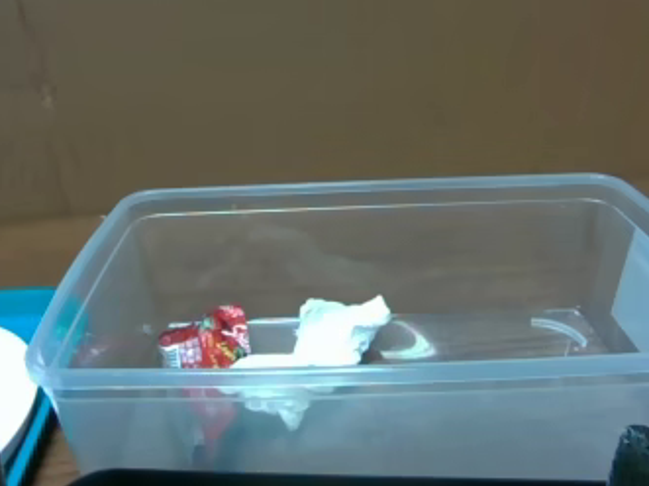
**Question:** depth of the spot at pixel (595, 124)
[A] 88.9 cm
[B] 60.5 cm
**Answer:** [B] 60.5 cm

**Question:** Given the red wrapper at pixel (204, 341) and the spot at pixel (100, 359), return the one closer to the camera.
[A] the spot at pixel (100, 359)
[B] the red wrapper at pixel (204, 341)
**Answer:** [A] the spot at pixel (100, 359)

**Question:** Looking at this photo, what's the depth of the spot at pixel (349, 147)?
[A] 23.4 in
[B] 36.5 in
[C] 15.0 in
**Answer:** [A] 23.4 in

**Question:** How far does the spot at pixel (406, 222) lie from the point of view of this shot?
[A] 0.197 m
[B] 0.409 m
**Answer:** [B] 0.409 m

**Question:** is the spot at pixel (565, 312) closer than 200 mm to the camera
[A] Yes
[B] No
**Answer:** [B] No

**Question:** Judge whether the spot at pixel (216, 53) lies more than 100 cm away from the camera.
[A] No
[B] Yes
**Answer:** [A] No

